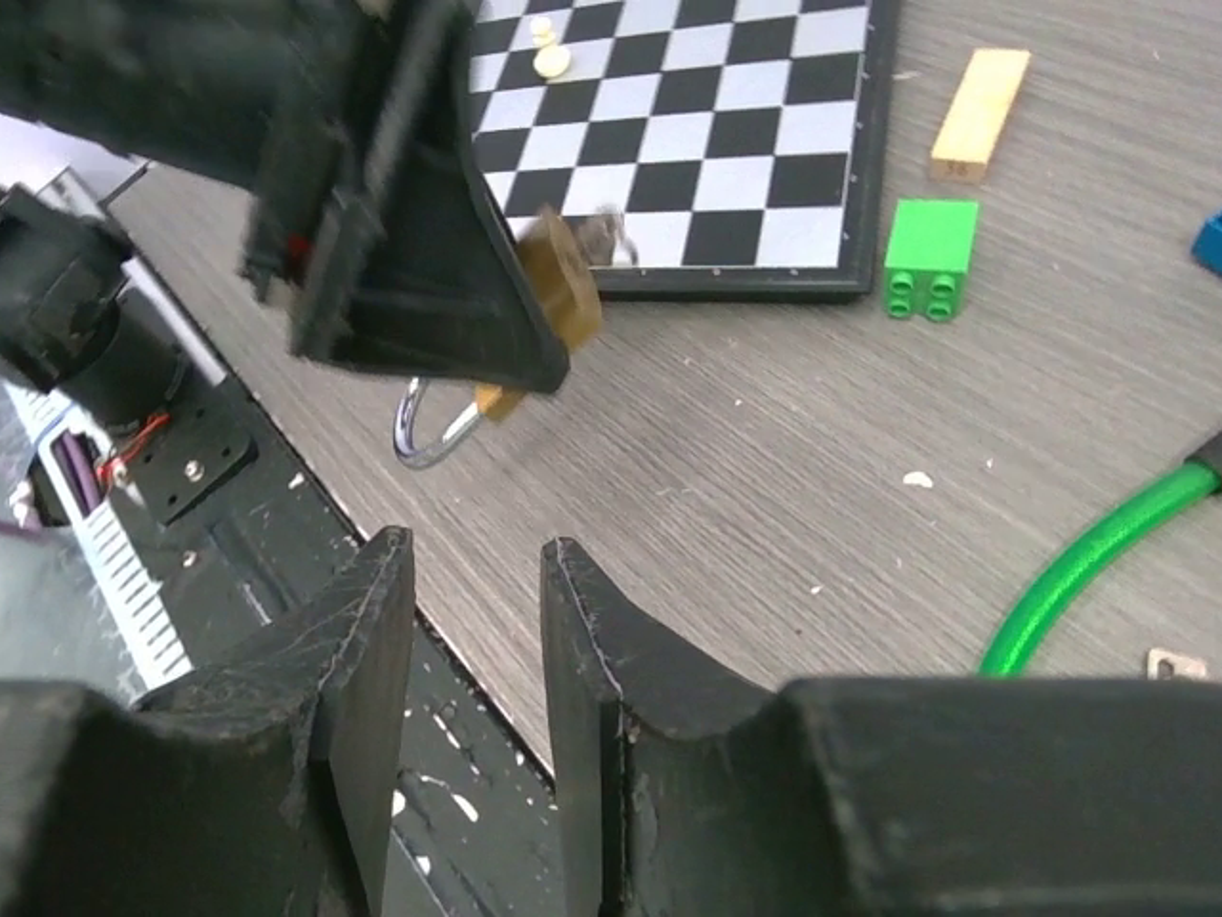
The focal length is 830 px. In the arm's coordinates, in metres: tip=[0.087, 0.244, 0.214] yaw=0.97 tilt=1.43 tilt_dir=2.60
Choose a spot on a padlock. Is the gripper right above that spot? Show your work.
Padlock: at (560, 287)
Spot straight below the gripper: (681, 766)
Error right in the picture: about 0.002 m
Error up in the picture: about 0.118 m
Picture right, in the arm's axes = (cos(yaw), sin(yaw)) = (cos(0.97), sin(0.97)) = (0.565, 0.825)
Picture up, in the arm's axes = (-sin(yaw), cos(yaw)) = (-0.825, 0.565)
Move = error right * picture right + error up * picture up = 0.002 * (0.565, 0.825) + 0.118 * (-0.825, 0.565) = (-0.096, 0.068) m
Goal = tip + move = (0.087, 0.244) + (-0.096, 0.068) = (-0.009, 0.312) m
Distance to move = sqrt((-0.096)^2 + 0.068^2) = 0.118 m
Lined up (within 0.02 m)? 0.118 >= 0.02, so no
